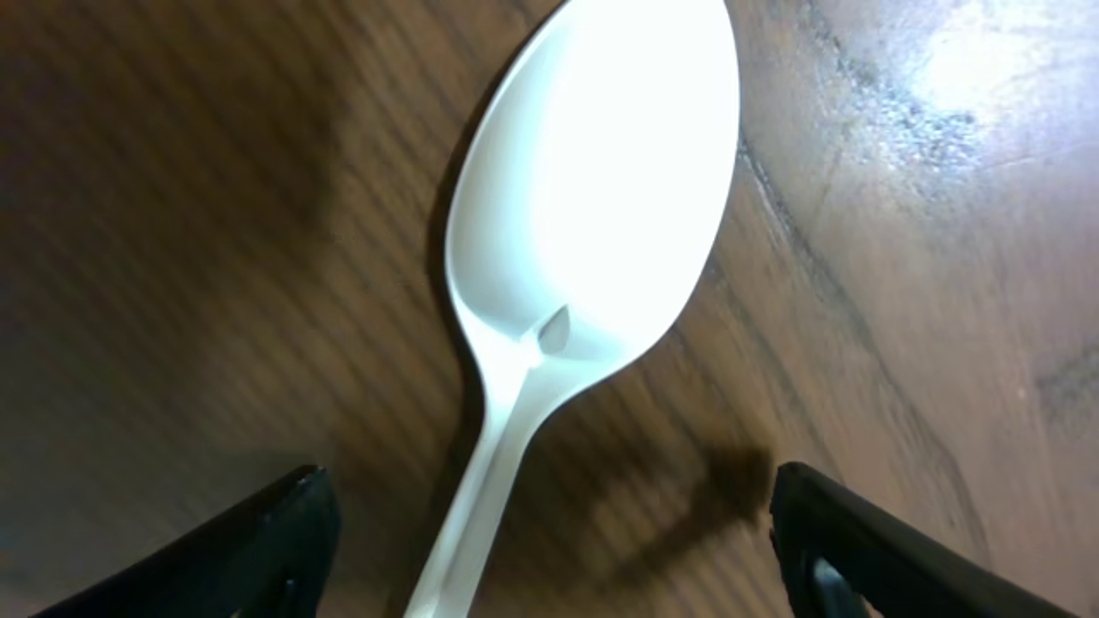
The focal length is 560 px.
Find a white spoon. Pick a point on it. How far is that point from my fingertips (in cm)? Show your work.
Where the fingertips would meet: at (543, 511), depth ≈ 9.5 cm
White spoon: at (593, 189), depth ≈ 8.0 cm
Forward = object depth - fingertip depth = 8.0 - 9.5 = -1.5 cm
Right of the fingertips ≈ 0.7 cm
Down from the fingertips ≈ -5.2 cm
Distance = √(forward² + right² + down²) = √((-1.5)² + 0.7² + (-5.2)²) = 5.5 cm
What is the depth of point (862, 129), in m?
0.077
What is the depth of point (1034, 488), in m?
0.097
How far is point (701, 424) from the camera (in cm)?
9.5
